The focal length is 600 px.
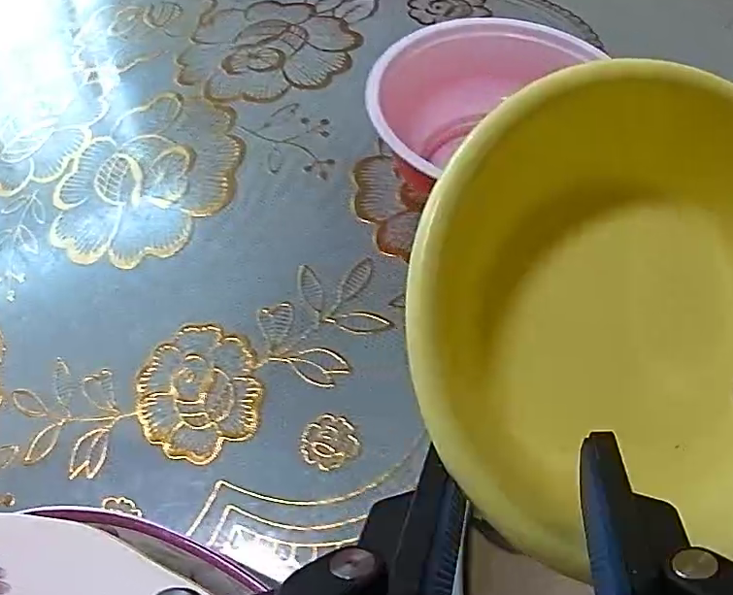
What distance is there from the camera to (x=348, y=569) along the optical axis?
0.081 meters

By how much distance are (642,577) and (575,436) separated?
0.071m

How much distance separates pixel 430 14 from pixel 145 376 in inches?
11.18

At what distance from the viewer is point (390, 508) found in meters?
0.101

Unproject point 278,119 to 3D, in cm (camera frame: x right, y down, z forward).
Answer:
(-5.1, -9.4, 31.3)

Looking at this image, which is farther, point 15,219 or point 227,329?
point 15,219

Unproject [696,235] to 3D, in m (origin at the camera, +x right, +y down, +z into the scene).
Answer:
(0.090, -0.017, 0.146)

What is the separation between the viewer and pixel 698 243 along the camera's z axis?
0.146 meters

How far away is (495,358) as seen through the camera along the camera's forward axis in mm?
143

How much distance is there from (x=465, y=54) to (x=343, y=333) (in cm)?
14.4

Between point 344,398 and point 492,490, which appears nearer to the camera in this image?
point 492,490

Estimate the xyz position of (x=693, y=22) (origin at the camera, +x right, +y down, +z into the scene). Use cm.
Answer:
(23.4, -21.2, 36.6)

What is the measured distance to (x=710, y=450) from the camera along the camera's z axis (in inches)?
5.35

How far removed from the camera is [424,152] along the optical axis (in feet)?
0.923

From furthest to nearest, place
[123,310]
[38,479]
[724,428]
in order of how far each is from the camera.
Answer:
[123,310]
[38,479]
[724,428]

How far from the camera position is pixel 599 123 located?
0.428 feet

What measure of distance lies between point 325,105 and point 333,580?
279 millimetres

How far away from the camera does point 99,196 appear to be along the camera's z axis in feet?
0.959

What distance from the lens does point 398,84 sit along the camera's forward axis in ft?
0.833

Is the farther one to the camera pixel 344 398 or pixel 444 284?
pixel 344 398

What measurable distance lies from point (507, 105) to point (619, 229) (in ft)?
0.177

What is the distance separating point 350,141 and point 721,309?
0.207 m

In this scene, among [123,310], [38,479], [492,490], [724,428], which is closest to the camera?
[492,490]
